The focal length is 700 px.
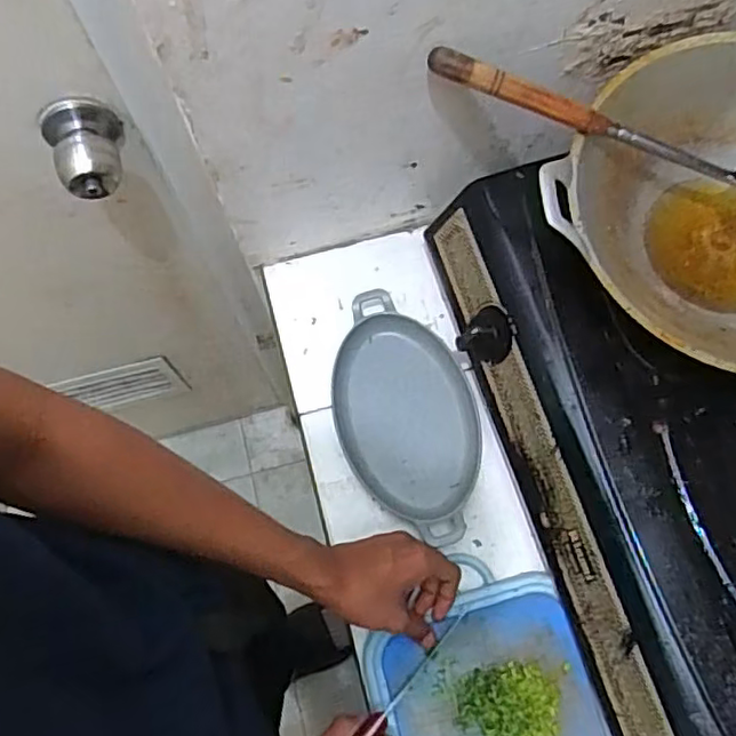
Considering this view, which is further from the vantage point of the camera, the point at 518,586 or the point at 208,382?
the point at 208,382

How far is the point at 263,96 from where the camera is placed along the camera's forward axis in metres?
0.526

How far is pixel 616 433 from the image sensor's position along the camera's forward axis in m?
0.577

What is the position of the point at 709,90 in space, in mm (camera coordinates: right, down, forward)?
(294, -239, 585)

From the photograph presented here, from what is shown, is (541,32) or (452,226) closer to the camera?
(541,32)

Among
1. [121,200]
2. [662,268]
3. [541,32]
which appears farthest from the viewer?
[121,200]

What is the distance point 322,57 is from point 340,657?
44.86 inches

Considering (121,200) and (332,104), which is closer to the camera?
(332,104)

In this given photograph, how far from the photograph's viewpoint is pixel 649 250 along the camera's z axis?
59.6 centimetres

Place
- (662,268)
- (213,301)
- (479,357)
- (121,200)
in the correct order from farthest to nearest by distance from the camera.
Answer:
(213,301)
(121,200)
(479,357)
(662,268)

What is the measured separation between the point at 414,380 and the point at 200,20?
38.3 cm

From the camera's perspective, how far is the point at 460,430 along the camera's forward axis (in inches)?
27.39

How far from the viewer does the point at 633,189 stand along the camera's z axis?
603 mm

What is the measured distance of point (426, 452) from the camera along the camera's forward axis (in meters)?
0.692

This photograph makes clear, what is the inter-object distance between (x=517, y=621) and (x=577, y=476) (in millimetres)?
147

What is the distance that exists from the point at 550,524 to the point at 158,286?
572 mm

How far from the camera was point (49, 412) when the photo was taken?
39.8 centimetres

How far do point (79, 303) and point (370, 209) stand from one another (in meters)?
0.435

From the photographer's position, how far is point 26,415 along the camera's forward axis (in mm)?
383

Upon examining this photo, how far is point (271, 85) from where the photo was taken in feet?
1.699

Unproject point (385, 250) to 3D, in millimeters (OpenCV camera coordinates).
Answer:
(20, -130, 771)

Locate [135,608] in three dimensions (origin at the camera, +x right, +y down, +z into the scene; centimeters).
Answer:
(-12.1, 12.5, 37.1)

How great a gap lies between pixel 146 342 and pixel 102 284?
7.64 inches
